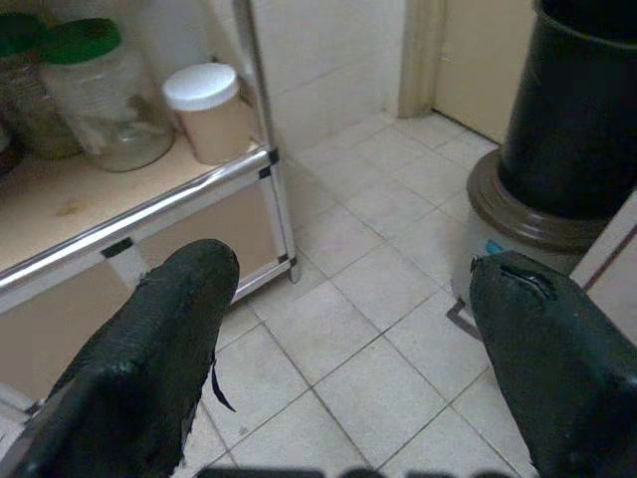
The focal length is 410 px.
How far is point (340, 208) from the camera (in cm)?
110.8
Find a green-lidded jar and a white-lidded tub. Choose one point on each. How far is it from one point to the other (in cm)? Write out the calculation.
Green-lidded jar: pixel (101, 94), depth ≈ 59.2 cm
White-lidded tub: pixel (206, 115), depth ≈ 60.8 cm
Difference in the image plane ≈ 15.3 cm
Depth difference = 60.8 − 59.2 = 1.6 cm
Straight-line distance = √(difference in the image plane² + depth difference²) = √(15.3² + 1.6²) = 15.4 cm
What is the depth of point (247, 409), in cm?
78.6
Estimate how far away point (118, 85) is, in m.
0.598
